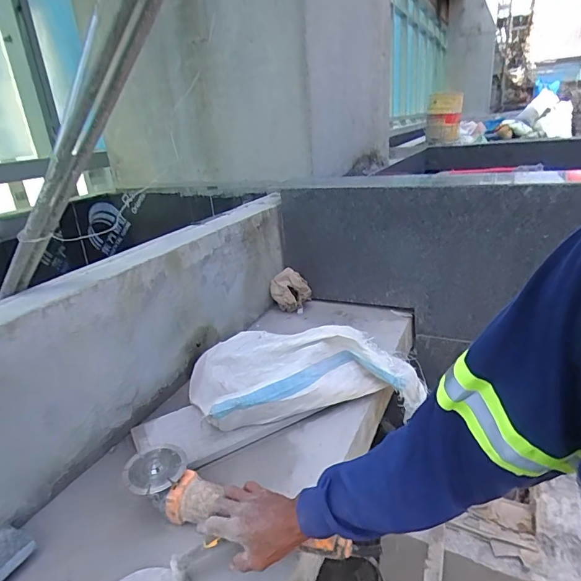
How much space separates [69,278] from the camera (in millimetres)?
864

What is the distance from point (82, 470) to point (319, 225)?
3.211 ft

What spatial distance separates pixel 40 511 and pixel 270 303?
0.88 metres

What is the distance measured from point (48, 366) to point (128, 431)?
0.25 m

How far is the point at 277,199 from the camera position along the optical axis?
5.144ft

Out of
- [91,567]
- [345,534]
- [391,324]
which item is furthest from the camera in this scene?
[391,324]

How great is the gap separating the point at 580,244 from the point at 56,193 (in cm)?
74.2

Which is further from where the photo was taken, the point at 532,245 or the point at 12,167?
the point at 12,167

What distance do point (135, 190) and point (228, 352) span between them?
1.35 meters

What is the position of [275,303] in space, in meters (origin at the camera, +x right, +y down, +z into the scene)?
(-0.054, 0.045, 1.466)

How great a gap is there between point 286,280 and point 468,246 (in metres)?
0.58

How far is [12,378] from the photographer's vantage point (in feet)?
2.31

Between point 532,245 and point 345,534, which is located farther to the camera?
point 532,245

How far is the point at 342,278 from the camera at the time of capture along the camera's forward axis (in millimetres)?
1452

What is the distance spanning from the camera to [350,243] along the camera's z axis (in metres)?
1.40

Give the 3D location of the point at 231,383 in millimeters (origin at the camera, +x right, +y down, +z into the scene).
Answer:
(-131, 208, 925)

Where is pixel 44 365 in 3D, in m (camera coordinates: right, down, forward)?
(-0.448, 0.136, 0.754)

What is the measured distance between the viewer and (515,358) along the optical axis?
0.30 metres

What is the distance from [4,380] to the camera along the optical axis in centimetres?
69.0

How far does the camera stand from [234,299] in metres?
1.30

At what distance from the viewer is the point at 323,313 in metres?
1.46

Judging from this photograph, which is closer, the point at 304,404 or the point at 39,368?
the point at 39,368

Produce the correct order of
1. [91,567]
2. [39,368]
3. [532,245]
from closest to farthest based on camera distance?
[91,567], [39,368], [532,245]
